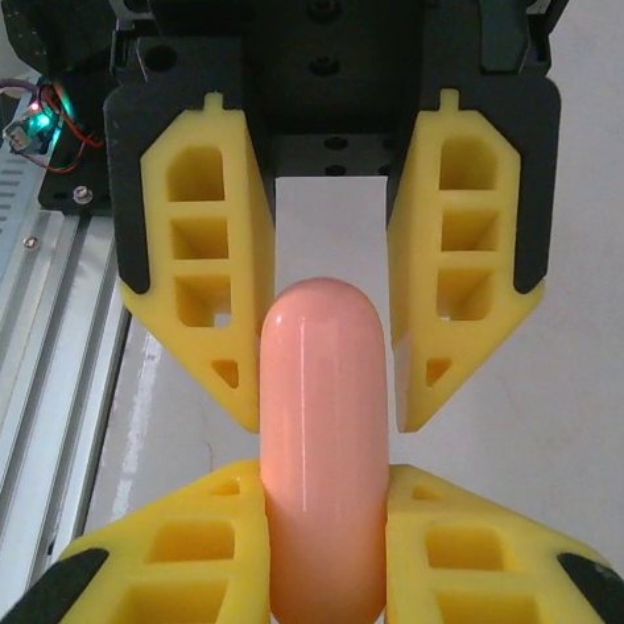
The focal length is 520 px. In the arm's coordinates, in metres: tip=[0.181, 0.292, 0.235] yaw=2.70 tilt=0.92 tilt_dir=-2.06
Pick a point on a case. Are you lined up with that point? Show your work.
Case: pixel (323, 426)
Going straight down, the gripper lands at: (330, 492)
Error right in the image ≈ -0.003 m
Error up in the image ≈ 0.006 m
Image right, in the arm's axes = (cos(yaw), sin(yaw)) = (cos(2.70), sin(2.70)) = (-0.904, 0.427)
Image up, in the arm's axes = (-sin(yaw), cos(yaw)) = (-0.427, -0.904)
Move = error right * image right + error up * image up = -0.003 * (-0.904, 0.427) + 0.006 * (-0.427, -0.904) = (0.000, -0.007) m
Target = tip + move = (0.181, 0.292) + (0.000, -0.007) = (0.181, 0.285) m
Length of the move = sqrt(0.000^2 + (-0.007)^2) = 0.007 m
Lined up (within 0.02 m)? 0.007 < 0.02, so yes
